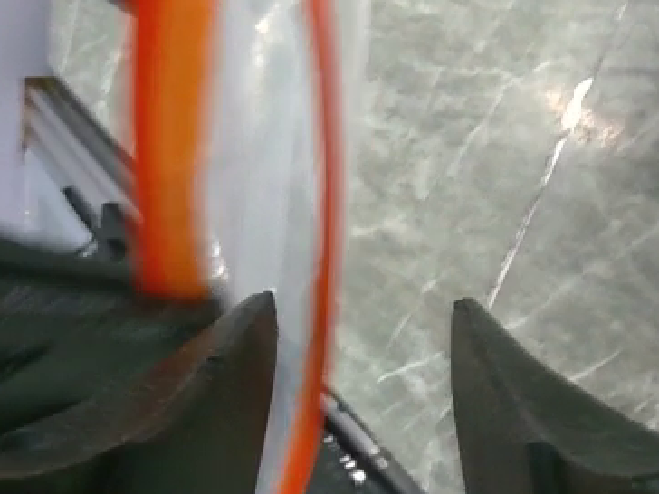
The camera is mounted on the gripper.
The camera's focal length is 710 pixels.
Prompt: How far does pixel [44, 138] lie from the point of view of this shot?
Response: Depth: 677 millimeters.

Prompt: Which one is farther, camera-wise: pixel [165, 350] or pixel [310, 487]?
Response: It's pixel [310, 487].

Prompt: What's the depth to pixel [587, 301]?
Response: I'd say 258 millimeters.

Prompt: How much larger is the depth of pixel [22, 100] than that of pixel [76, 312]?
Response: That's about 565 millimeters.

